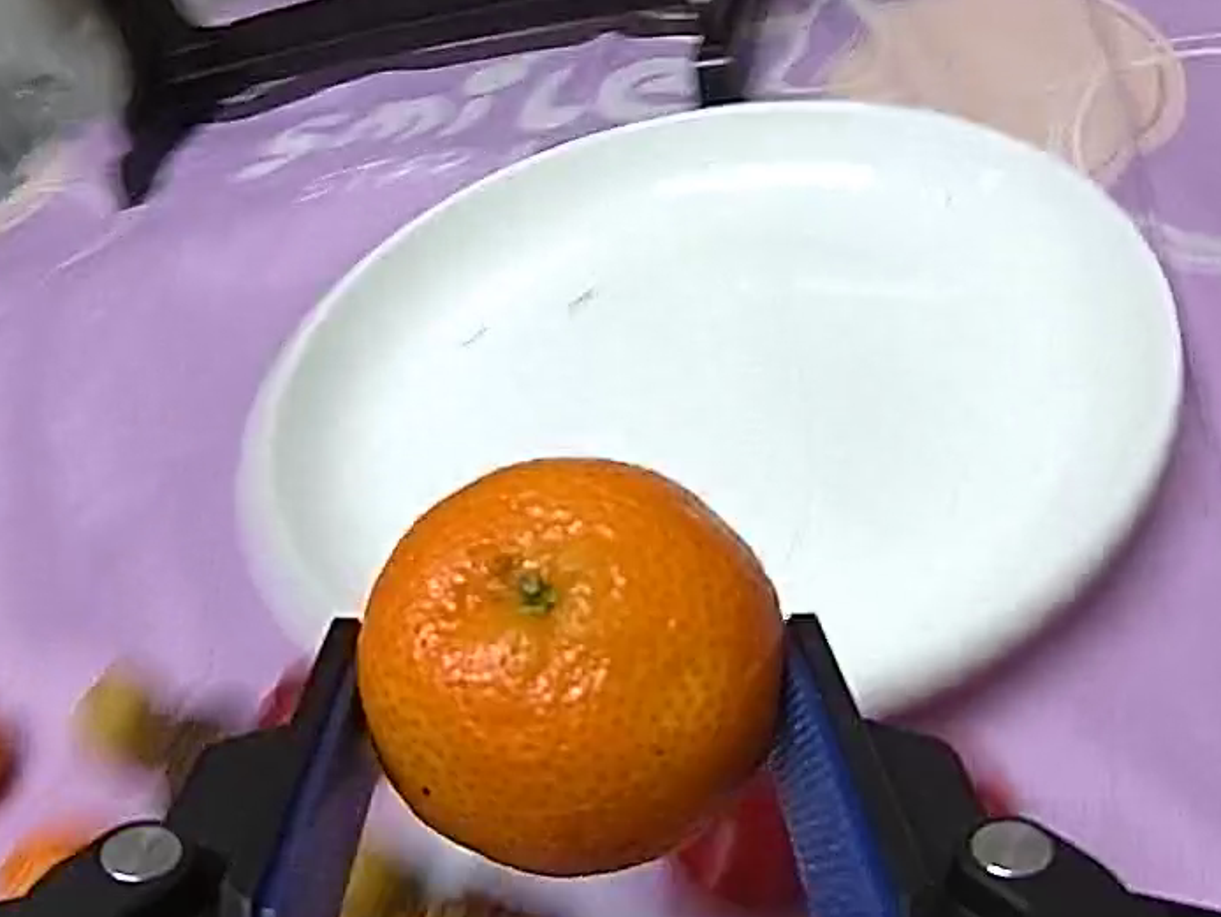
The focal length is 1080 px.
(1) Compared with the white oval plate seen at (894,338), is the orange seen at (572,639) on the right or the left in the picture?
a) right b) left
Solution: b
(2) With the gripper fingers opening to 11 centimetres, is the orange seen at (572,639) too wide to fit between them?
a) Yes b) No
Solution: b
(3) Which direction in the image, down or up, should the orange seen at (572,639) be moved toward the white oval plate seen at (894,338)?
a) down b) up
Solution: b
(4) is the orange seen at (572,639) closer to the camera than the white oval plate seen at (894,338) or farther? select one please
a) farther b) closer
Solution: b
